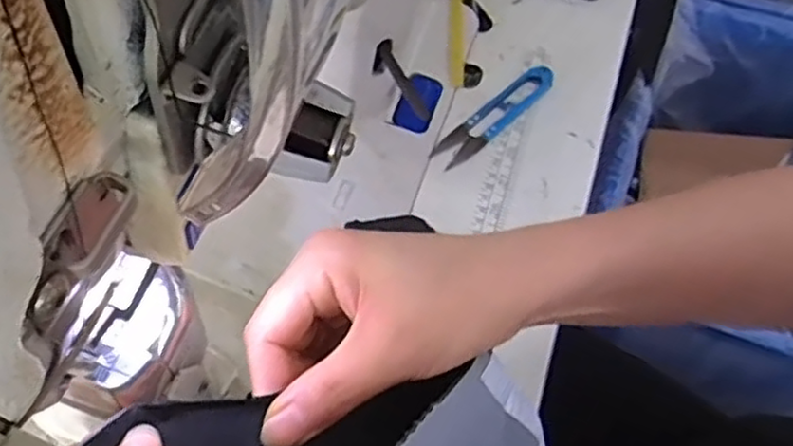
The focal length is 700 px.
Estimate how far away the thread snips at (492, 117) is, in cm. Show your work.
Edge pixels: (432, 157), (542, 65)
Actual size ≈ 10.6 cm
Apparent size = √((542 − 432)² + (157 − 65)²) = 143 px
Distance = focal length × actual size ÷ apparent size = 700 × 10.6 ÷ 143 = 51.9 cm
